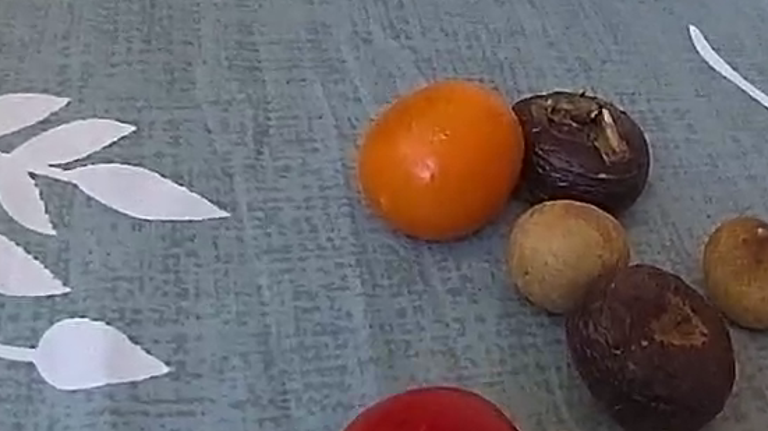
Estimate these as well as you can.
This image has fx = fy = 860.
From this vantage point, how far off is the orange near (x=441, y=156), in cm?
roughly 19.6 centimeters
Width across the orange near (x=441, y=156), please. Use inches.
roughly 1.6 inches
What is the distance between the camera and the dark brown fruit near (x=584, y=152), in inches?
roughly 8.5 inches
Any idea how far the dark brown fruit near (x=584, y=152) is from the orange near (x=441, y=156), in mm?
roughly 42 millimeters
